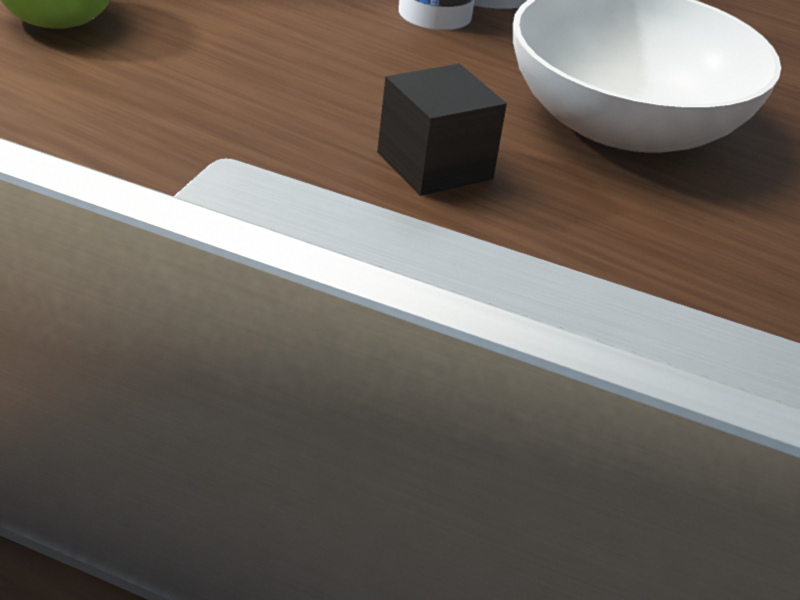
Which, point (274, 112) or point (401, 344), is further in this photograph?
point (274, 112)

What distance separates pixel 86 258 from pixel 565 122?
18.20 inches

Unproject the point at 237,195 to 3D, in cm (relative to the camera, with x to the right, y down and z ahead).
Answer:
(-7.5, -4.8, 57.6)

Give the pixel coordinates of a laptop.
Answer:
(369,406)

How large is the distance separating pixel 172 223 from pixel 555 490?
0.267ft

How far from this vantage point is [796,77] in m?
0.77

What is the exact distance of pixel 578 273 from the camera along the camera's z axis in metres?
0.56

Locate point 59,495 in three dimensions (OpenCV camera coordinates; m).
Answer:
(-0.097, 0.056, 0.354)

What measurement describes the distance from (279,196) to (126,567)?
0.23m

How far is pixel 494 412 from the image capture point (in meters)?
0.21

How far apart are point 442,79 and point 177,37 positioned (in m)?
0.19

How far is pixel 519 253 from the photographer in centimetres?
56.2

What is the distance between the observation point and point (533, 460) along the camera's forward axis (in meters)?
0.21

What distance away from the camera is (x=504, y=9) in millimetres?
800

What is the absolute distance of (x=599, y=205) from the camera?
2.049 ft

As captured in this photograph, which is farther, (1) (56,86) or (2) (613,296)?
(1) (56,86)

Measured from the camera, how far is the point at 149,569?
0.38 metres
